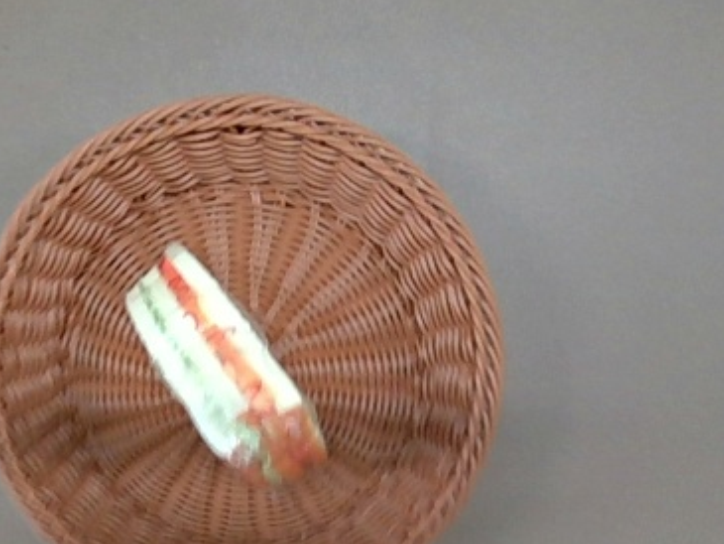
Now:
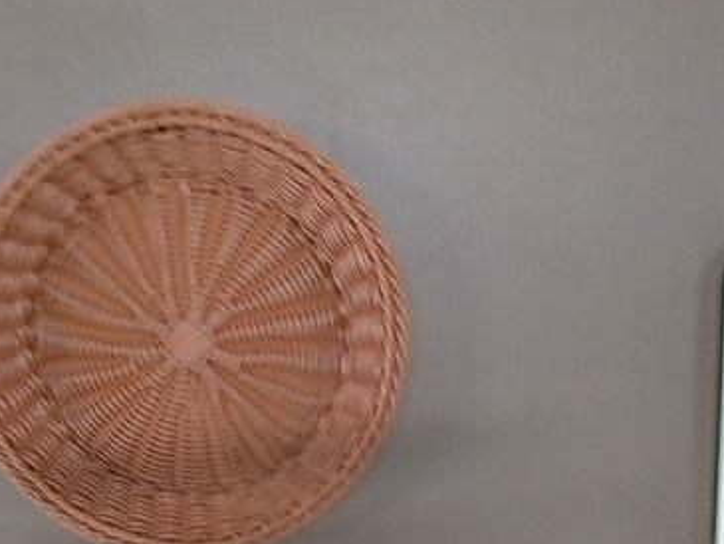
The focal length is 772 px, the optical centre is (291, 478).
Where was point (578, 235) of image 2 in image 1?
[699, 293]
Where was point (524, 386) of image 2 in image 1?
[616, 457]
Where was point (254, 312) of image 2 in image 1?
[320, 347]
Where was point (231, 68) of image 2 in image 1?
[322, 64]
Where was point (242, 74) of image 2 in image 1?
[335, 72]
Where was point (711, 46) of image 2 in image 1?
out of view
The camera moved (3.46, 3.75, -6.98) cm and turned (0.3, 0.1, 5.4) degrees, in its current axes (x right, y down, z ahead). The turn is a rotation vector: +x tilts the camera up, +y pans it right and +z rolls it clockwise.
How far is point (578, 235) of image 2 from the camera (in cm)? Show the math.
In image 1: (699, 293)
Lens distortion: small
Corrected for the turn = (699, 293) rotated by (-0.3, -0.1, -5.4) degrees = (678, 260)
Shift in x = 678 - 578 = 100 px
Pixels from centre = 678 - 291 = 387 px
Depth = (focal length * move right - pixels from centre * move ahead) / shift = (772 * 3.46 - 387 * (-6.98)) / 100 = (2671.12 - (-2701.26)) / 100 = 5372.38 / 100 = 53.7 cm
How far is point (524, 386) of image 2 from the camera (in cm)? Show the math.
In image 1: (616, 457)
Lens distortion: small
Corrected for the turn = (616, 457) rotated by (-0.3, -0.1, -5.4) degrees = (611, 431)
Shift in x = 611 - 524 = 87 px
Pixels from centre = 611 - 291 = 320 px
Depth = (focal length * move right - pixels from centre * move ahead) / shift = (772 * 3.46 - 320 * (-6.98)) / 87 = (2671.12 - (-2233.6)) / 87 = 4904.72 / 87 = 56.4 cm
